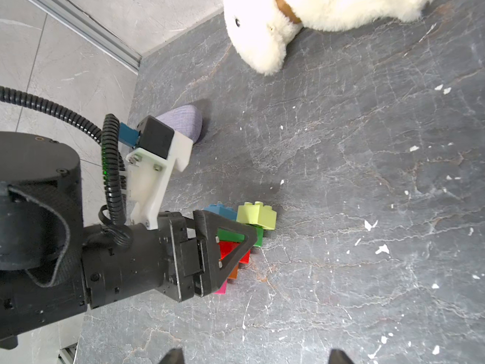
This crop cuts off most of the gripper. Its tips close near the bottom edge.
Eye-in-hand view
Input: How far to the side of the end effector does the white plush rabbit lie? Tell me briefly.
Output: From here, 0.005 m right.
Input: With 0.51 m more along my pointing direction, would I still be short of the white plush rabbit? (yes/no)
Output: no
